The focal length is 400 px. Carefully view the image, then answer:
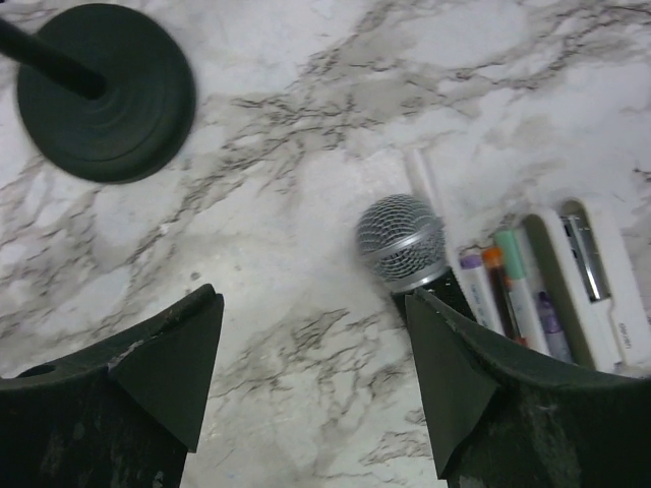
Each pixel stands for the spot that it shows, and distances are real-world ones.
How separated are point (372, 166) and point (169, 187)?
0.133 meters

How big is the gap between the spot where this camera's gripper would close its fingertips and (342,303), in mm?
111

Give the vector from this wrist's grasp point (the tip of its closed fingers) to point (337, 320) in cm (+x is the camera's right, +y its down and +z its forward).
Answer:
(1.1, 2.8, 10.9)

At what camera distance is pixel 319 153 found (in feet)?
0.843

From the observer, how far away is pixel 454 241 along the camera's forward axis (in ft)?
0.833

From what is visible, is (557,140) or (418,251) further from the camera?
(557,140)

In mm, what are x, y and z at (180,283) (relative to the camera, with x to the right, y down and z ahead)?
(-97, 24, 261)

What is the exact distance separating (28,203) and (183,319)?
8.83 inches

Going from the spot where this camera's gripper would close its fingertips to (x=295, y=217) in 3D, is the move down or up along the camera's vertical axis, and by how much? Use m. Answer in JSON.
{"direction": "up", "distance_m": 0.039}

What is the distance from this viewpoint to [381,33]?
25.4 cm

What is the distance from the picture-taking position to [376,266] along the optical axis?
21.9cm

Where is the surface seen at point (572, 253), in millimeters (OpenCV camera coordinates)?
(140, 4, 227)

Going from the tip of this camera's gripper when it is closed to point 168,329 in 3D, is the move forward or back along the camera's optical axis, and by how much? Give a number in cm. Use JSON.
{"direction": "back", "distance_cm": 4.6}

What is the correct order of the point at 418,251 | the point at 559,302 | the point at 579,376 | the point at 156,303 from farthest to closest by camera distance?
the point at 156,303 > the point at 559,302 > the point at 418,251 > the point at 579,376

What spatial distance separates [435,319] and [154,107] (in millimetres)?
220

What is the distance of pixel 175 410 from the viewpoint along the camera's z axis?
0.105m

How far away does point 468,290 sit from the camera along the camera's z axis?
0.815 ft

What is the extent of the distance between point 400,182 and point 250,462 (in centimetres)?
20.8

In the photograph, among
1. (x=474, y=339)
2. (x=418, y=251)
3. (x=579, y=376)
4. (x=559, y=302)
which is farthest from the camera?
(x=559, y=302)

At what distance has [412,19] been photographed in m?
0.254

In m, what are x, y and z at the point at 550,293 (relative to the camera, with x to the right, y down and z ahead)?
(0.137, 0.029, 0.244)

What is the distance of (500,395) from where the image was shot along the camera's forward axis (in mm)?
68

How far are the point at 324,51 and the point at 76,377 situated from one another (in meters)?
0.242

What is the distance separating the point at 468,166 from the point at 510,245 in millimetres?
56

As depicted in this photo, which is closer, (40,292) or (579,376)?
(579,376)

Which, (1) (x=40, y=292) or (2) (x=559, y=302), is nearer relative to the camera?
(2) (x=559, y=302)

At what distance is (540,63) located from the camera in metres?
0.252
